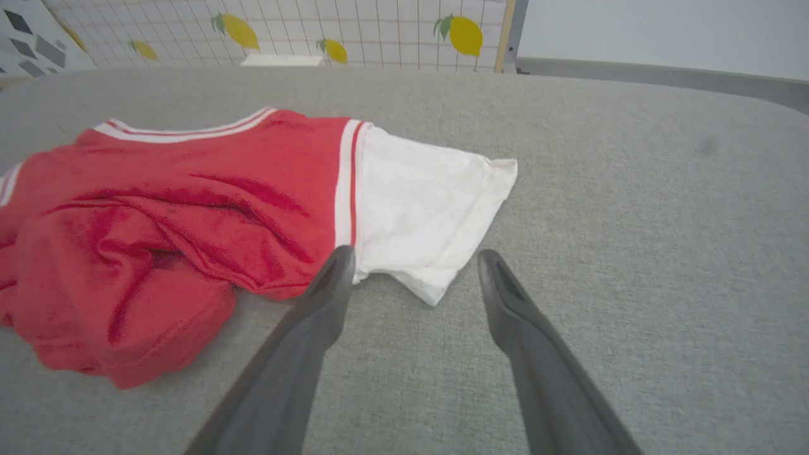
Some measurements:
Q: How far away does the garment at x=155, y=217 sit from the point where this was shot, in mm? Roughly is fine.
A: 174 millimeters
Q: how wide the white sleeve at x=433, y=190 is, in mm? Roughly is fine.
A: 83 millimeters
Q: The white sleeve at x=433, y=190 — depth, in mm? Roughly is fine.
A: 211 millimeters
